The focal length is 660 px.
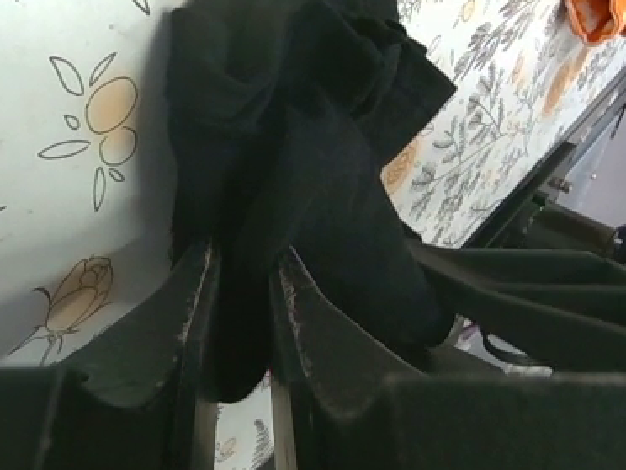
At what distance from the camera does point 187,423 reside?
75 mm

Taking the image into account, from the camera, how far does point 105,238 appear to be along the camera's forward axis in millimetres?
140

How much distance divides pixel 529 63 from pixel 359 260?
24.0 centimetres

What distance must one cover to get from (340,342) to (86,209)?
0.068m

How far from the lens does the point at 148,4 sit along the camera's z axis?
0.394ft

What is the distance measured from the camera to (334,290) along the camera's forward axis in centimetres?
16.3

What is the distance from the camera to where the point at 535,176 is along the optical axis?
1.647 feet

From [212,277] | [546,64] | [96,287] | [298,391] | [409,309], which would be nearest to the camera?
[298,391]

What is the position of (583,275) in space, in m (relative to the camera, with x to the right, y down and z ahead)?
(0.082, 0.012, 0.211)

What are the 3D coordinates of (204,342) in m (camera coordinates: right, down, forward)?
(-0.016, 0.015, 0.096)

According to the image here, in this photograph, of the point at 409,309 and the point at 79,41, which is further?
the point at 409,309

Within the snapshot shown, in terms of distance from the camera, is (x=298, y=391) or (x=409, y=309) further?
(x=409, y=309)

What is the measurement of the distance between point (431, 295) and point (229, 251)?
71 millimetres

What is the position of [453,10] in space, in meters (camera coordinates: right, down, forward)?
(0.051, -0.082, 0.241)

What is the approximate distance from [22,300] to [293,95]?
70 mm

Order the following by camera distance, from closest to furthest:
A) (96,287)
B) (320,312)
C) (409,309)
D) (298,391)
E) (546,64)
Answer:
(298,391), (320,312), (96,287), (409,309), (546,64)

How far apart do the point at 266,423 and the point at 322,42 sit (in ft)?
0.577

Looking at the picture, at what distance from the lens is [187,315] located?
0.098 meters

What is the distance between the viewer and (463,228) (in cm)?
39.6

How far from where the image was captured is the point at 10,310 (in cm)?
12.7

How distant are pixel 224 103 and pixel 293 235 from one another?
0.031 m

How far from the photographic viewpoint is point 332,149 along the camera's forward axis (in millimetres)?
142

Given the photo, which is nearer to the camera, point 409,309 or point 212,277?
point 212,277
